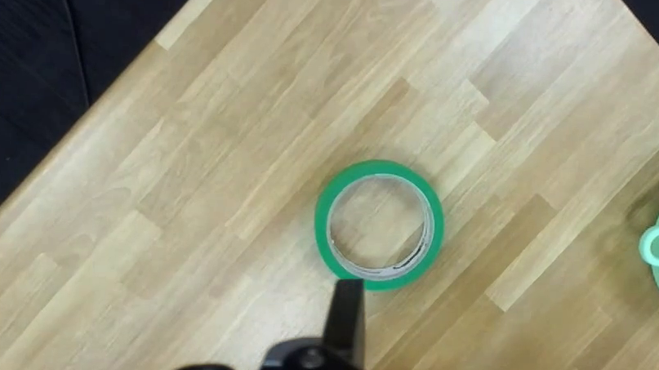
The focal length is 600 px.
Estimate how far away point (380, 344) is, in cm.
50.1
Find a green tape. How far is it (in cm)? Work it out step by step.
Pixel: (384, 278)
Edge pixels: (314, 225), (443, 225)
Size in pixels = 443 - 314 = 129 px
Real size ≈ 9.8 cm
Depth = focal length · real size / size in pixels = 600 · 9.8 / 129 = 45.6 cm
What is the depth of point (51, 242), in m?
0.440
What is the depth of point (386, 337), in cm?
50.1
